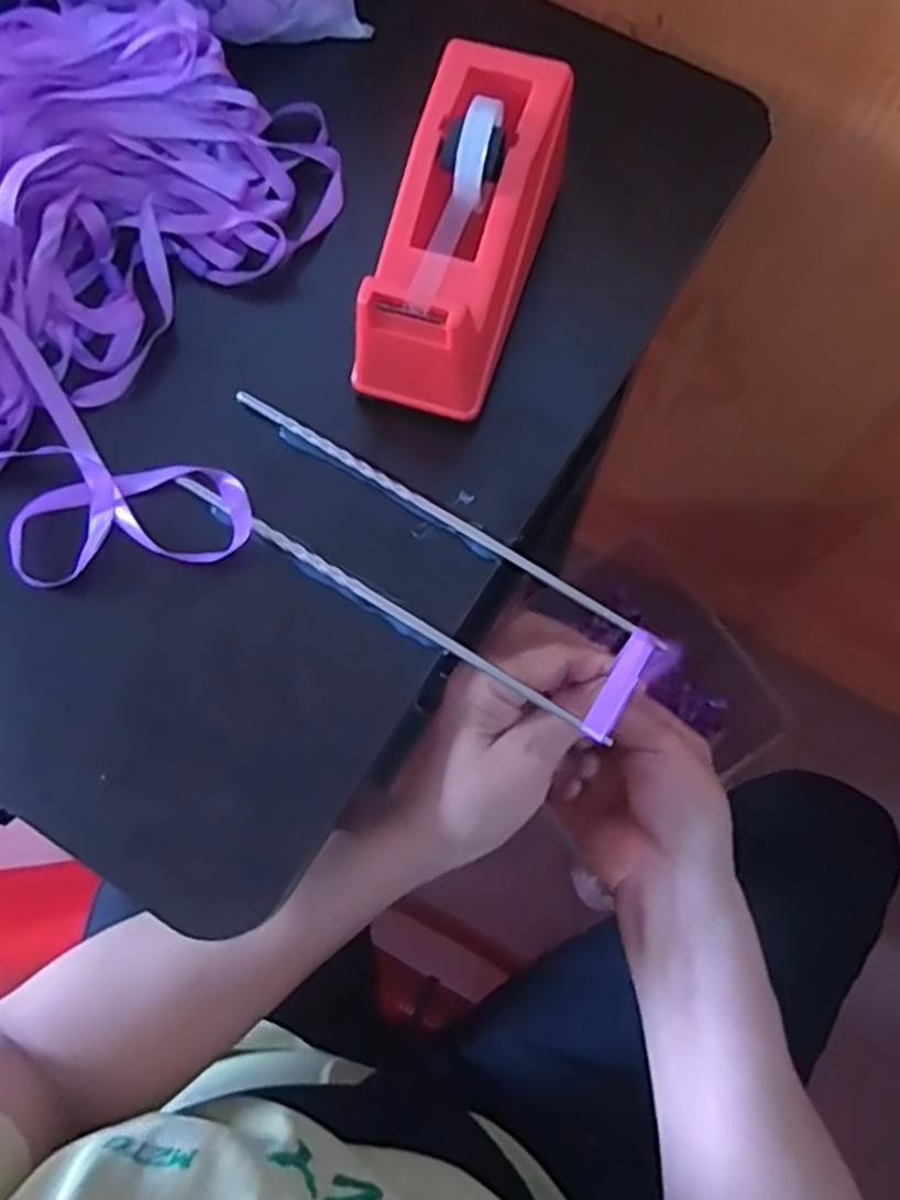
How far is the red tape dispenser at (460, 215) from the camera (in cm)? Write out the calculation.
Edge pixels: (525, 52), (401, 406)
Actual span ≈ 16.7 cm
Span in the image = √((525 - 401)² + (406 - 52)²) = 375 px
Focal length ≈ 810 px
Depth = focal length · actual span / span in the image = 810 · 16.7 / 375 = 36.1 cm
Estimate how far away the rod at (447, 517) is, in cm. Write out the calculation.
Edge pixels: (235, 397), (635, 631)
Actual span ≈ 20.7 cm
Span in the image = √((635 - 235)² + (631 - 397)²) = 463 px
Depth = focal length · actual span / span in the image = 810 · 20.7 / 463 = 36.2 cm
